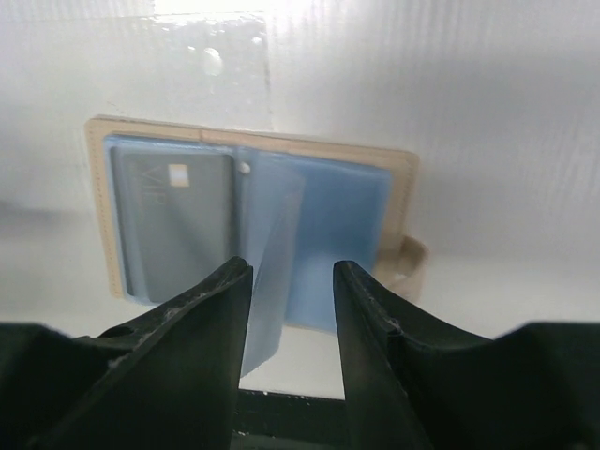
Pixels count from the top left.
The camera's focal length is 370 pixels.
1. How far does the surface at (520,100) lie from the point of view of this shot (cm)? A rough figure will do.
roughly 15 centimeters
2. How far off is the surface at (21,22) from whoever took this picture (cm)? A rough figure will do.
roughly 17 centimeters
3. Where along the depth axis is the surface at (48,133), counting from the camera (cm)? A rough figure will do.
roughly 19 centimeters
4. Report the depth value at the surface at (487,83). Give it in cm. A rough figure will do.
roughly 15 centimeters
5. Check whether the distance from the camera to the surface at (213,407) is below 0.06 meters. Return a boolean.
false
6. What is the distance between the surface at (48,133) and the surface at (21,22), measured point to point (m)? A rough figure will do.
roughly 0.05 meters
